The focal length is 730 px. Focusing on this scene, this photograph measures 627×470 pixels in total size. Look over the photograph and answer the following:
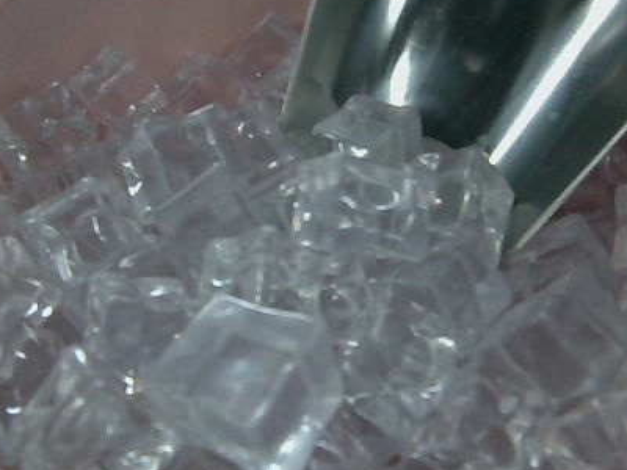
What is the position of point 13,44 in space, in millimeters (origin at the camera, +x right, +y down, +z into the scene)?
(-78, -50, 188)

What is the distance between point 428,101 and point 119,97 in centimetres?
8.9

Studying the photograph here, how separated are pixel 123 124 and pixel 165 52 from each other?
0.031 meters

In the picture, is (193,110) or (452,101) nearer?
(452,101)

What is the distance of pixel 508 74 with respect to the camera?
7.43 inches

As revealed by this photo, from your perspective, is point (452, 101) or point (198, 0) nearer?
point (452, 101)

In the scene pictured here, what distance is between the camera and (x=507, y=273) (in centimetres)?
17.8

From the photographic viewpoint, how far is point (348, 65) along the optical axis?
203mm

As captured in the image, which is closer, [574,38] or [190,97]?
[574,38]

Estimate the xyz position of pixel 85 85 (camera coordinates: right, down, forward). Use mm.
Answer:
(-65, -43, 206)

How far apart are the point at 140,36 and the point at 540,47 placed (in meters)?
0.115

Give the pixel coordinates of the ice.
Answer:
[317,370]

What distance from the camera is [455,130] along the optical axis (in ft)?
0.642

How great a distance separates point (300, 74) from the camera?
209 mm

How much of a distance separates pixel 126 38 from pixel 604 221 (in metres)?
0.144

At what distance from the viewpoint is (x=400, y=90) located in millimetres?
200

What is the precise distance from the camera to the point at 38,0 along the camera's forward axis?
19.3cm

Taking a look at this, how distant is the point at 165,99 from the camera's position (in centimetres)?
22.0
